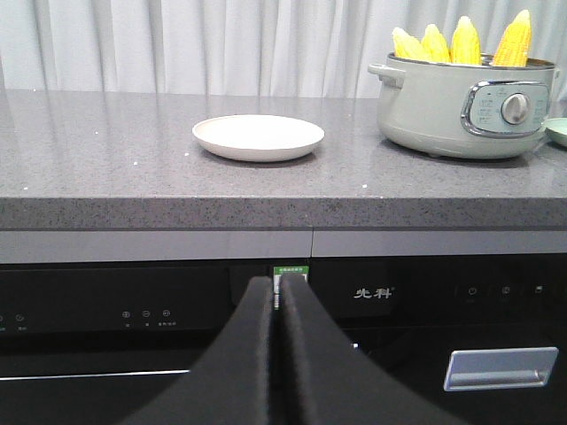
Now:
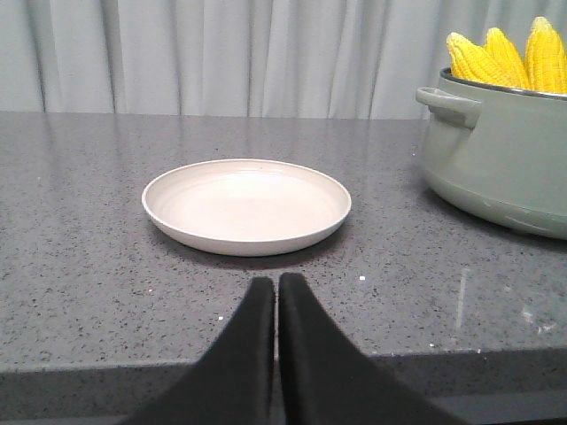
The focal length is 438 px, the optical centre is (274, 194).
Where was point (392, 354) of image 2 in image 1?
[334, 197]
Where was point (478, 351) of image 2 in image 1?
[381, 197]
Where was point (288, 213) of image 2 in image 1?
[284, 145]
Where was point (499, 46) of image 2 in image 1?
[432, 37]
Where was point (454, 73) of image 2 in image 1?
[395, 55]
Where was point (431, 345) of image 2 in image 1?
[356, 194]
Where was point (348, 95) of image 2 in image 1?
[338, 79]
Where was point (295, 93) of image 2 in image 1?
[296, 78]
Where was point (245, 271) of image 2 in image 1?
[256, 168]
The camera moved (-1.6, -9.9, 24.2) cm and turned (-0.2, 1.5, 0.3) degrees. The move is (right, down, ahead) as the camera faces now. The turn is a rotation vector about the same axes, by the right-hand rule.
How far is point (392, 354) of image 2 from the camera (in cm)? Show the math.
Match in image 1: (334, 197)
Lens distortion: small
Without the rotation = (334, 197) rotated by (0.2, -1.5, -0.3) degrees = (322, 195)
Disparity in y = 195 - 354 = -159 px
Pixels from centre = 195 - 194 = 1 px
Depth = (focal length · move down - pixels from centre · move ahead) / disparity = (438 · (-9.9) - 1 · 24.2) / (-159) = (-4336.2 - 24.2) / (-159) = -4360.4 / (-159) = 27.4 cm
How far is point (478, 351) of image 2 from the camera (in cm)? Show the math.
Match in image 1: (381, 197)
Lens distortion: small
Without the rotation = (381, 197) rotated by (0.2, -1.5, -0.3) degrees = (369, 195)
Disparity in y = 195 - 351 = -156 px
Pixels from centre = 195 - 194 = 1 px
Depth = (focal length · move down - pixels from centre · move ahead) / disparity = (438 · (-9.9) - 1 · 24.2) / (-156) = (-4336.2 - 24.2) / (-156) = -4360.4 / (-156) = 28.0 cm
